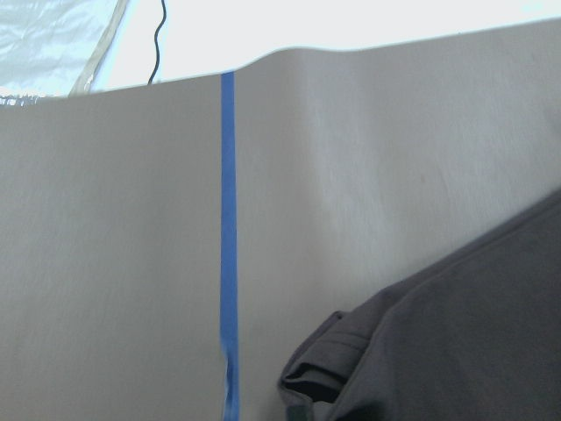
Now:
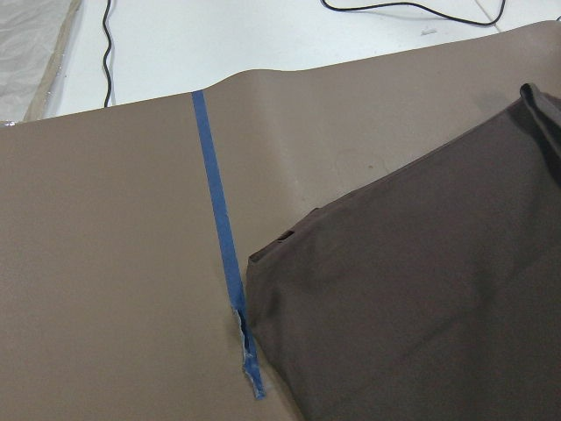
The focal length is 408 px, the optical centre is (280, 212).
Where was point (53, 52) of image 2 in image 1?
[107, 24]
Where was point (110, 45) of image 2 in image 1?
[164, 16]
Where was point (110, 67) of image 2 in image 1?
[160, 39]
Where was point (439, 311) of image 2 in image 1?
[487, 389]
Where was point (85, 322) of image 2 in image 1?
[68, 332]
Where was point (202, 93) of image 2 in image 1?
[232, 76]
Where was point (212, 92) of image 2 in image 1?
[244, 75]
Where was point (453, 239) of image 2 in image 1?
[523, 290]
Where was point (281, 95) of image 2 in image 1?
[324, 80]
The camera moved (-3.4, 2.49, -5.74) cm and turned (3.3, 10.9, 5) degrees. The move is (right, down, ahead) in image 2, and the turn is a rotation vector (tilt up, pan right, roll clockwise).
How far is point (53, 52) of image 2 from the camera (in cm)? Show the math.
In image 1: (107, 24)
Lens distortion: small
Corrected for the turn = (107, 24) rotated by (-3.3, -10.9, -5) degrees = (-5, 53)
Disparity in x = -5 - 53 = -58 px
Pixels from centre = -5 - 280 = -285 px
Depth = (focal length * move right - pixels from centre * move ahead) / disparity = (408 * (-3.4) - (-285) * (-5.74)) / (-58) = (-1387.2 - 1635.9) / (-58) = -3023.1 / (-58) = 52.1 cm
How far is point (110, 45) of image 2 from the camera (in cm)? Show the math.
In image 1: (164, 16)
Lens distortion: small
Corrected for the turn = (164, 16) rotated by (-3.3, -10.9, -5) degrees = (61, 45)
Disparity in x = 61 - 110 = -49 px
Pixels from centre = 61 - 280 = -219 px
Depth = (focal length * move right - pixels from centre * move ahead) / disparity = (408 * (-3.4) - (-219) * (-5.74)) / (-49) = (-1387.2 - 1257.06) / (-49) = -2644.26 / (-49) = 54.0 cm
